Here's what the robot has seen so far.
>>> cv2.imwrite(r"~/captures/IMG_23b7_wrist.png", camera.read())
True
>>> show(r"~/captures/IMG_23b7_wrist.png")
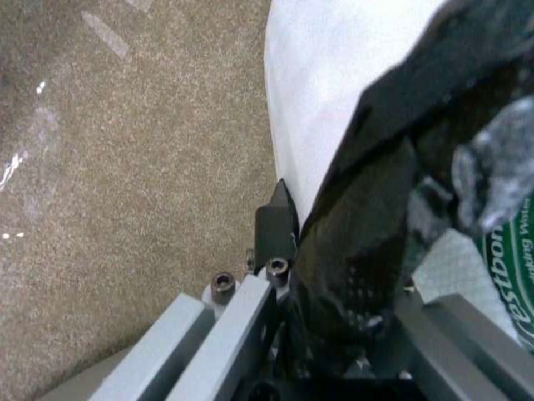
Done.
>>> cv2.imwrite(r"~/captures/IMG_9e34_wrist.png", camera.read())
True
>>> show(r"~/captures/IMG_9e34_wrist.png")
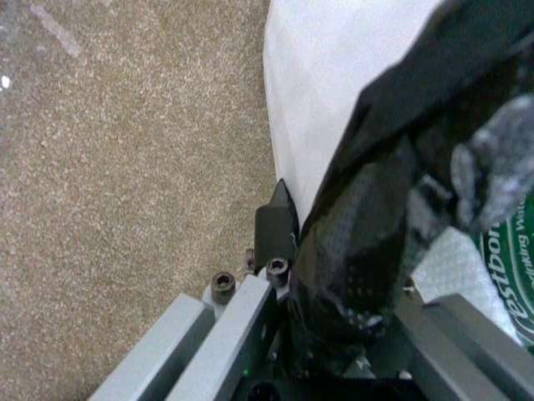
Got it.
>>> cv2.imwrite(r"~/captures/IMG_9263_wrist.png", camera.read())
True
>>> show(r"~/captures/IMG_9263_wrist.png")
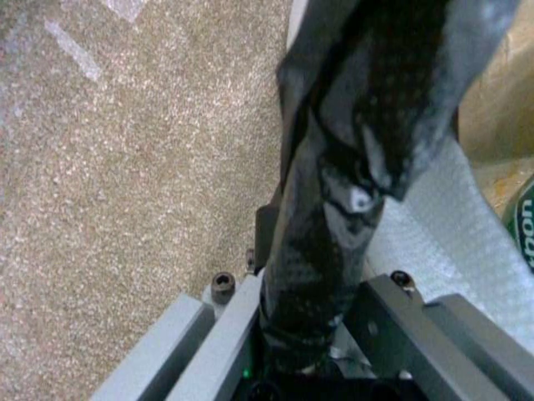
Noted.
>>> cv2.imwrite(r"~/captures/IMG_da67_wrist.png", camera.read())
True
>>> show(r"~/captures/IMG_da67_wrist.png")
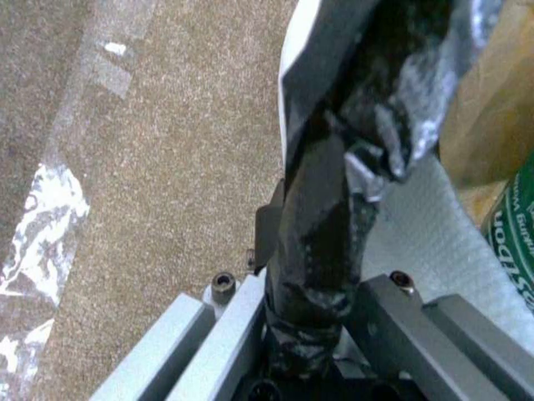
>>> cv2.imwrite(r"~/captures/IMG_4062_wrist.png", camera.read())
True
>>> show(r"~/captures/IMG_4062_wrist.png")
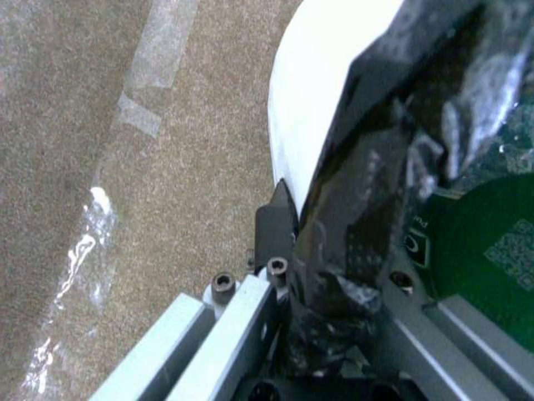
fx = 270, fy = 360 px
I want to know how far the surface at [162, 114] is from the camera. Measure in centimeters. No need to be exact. Roughly 32 cm.
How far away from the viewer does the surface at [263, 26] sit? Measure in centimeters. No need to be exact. Roughly 36 cm.
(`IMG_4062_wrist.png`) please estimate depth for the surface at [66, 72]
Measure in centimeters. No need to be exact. Roughly 30 cm.
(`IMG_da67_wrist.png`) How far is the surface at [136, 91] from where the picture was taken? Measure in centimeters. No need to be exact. Roughly 27 cm.
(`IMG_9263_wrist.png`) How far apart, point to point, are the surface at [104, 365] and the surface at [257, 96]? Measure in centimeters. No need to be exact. Roughly 23 cm.
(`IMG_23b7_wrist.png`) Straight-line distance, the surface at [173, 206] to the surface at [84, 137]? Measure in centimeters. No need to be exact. Roughly 11 cm.
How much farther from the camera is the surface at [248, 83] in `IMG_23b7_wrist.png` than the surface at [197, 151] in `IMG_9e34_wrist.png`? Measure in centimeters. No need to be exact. 6 cm.
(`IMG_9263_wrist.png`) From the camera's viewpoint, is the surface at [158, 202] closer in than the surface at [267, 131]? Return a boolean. True
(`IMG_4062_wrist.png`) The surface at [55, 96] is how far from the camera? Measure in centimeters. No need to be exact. Roughly 30 cm.
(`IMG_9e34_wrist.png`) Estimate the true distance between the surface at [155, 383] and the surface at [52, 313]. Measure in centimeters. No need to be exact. Roughly 26 cm.
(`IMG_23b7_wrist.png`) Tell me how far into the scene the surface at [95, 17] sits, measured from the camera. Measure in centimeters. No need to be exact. Roughly 28 cm.
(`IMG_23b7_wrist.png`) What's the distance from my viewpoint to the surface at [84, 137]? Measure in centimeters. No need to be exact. Roughly 29 cm.
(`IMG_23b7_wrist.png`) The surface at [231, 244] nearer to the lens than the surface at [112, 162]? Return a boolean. False
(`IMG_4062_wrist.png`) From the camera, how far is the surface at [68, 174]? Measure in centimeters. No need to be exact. Roughly 30 cm.
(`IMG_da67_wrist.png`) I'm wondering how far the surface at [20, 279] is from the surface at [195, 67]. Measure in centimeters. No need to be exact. Roughly 22 cm.
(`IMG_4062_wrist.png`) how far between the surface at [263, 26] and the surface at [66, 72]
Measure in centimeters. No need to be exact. Roughly 24 cm.
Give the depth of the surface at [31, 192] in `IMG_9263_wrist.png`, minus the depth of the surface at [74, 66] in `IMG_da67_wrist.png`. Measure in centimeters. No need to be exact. -6 cm.
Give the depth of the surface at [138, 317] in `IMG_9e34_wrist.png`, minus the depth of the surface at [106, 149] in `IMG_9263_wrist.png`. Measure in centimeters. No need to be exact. 8 cm.
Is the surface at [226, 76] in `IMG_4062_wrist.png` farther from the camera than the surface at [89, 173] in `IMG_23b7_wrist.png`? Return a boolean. True
